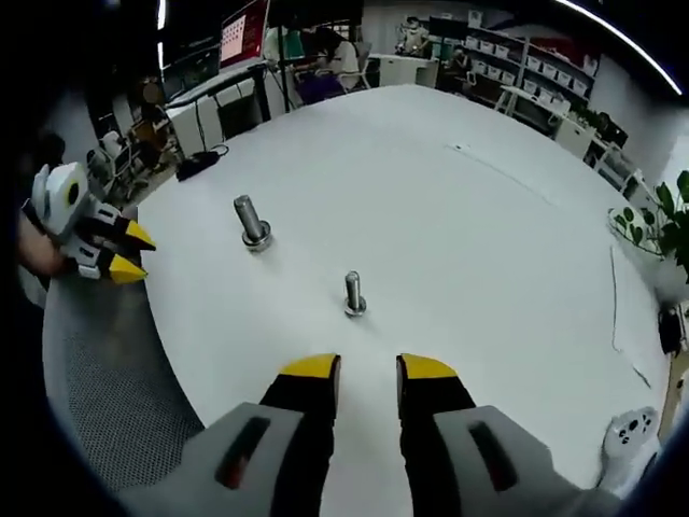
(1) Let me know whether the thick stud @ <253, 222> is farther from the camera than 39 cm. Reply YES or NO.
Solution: NO
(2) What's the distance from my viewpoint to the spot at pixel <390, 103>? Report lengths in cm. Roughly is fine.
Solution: 59 cm
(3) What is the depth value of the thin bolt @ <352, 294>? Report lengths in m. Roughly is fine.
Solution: 0.18 m
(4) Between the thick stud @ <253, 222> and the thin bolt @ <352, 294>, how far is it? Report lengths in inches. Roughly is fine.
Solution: 5 in
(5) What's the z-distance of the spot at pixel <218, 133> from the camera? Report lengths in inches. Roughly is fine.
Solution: 64 in
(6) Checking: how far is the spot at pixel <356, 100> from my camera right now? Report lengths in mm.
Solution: 622 mm
